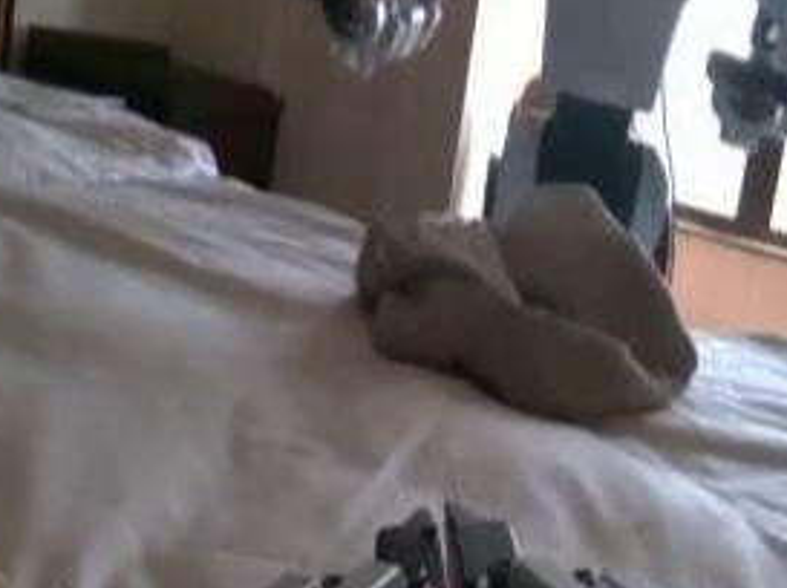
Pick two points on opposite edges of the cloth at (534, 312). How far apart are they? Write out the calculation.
Real size ≈ 28.8 cm
Edge pixels: (379, 348), (660, 284)
Size in pixels = √((660 − 379)² + (348 − 284)²) = 288 px
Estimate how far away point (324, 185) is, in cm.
330.8
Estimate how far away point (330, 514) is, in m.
0.50
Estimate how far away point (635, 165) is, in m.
1.52
